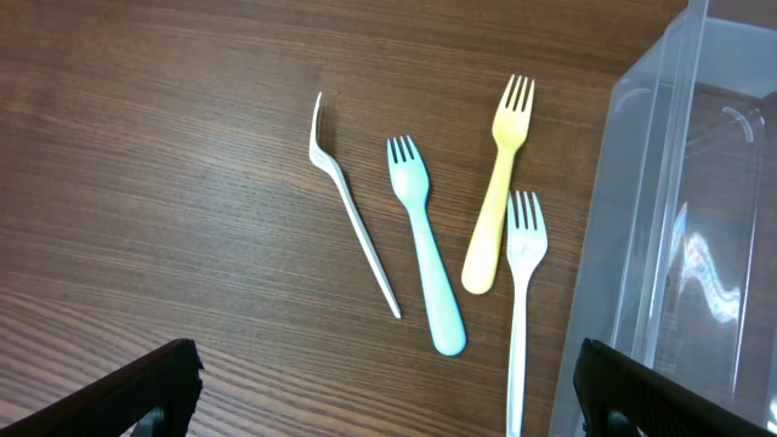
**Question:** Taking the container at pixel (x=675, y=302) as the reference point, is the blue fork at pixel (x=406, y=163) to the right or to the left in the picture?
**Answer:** left

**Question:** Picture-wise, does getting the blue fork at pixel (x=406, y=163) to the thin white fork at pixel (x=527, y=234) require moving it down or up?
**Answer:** down

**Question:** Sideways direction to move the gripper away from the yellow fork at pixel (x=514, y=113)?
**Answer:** left

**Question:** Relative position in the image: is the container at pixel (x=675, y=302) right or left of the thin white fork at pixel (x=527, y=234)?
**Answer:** right

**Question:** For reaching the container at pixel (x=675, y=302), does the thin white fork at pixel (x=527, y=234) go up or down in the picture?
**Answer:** down

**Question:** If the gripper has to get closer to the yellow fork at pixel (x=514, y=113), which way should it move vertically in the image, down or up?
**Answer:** up

